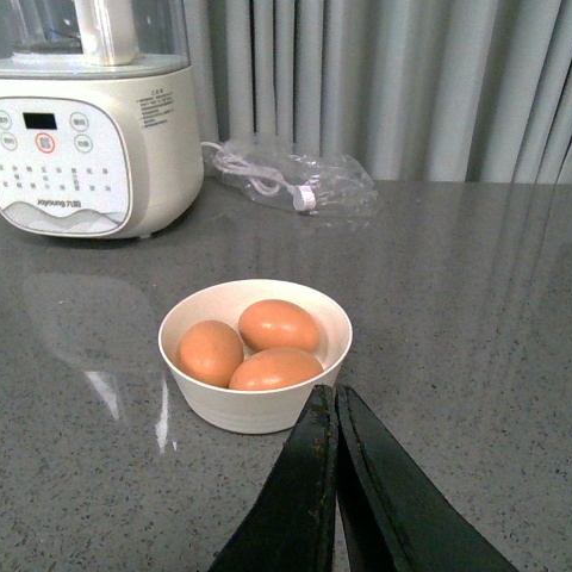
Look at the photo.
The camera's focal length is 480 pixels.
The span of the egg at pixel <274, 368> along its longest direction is 5cm.
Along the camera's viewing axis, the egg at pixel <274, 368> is 27cm out.
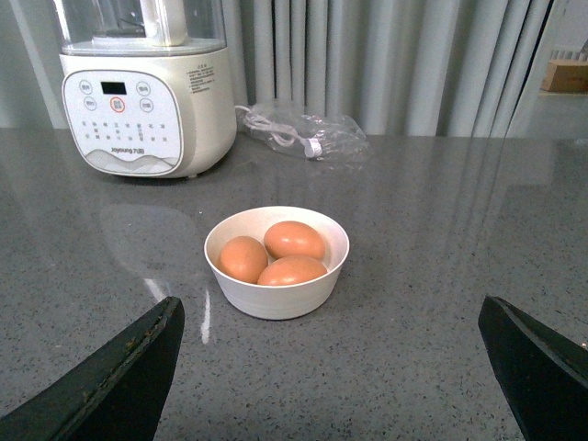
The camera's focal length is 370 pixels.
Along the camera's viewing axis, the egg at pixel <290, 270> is 28cm out.
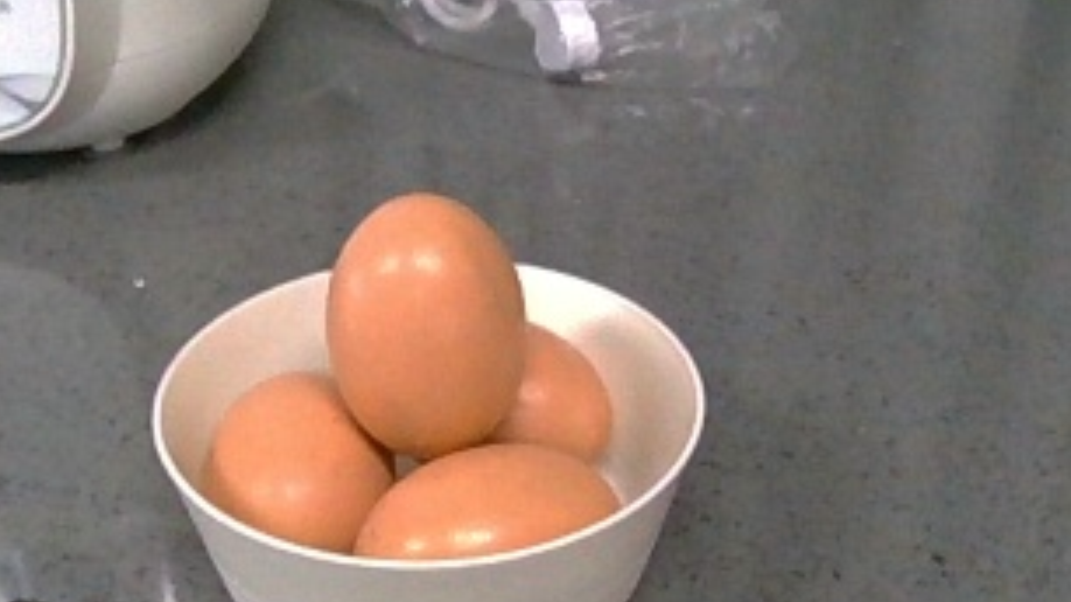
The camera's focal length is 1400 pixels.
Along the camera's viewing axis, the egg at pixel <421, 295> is 29cm out.
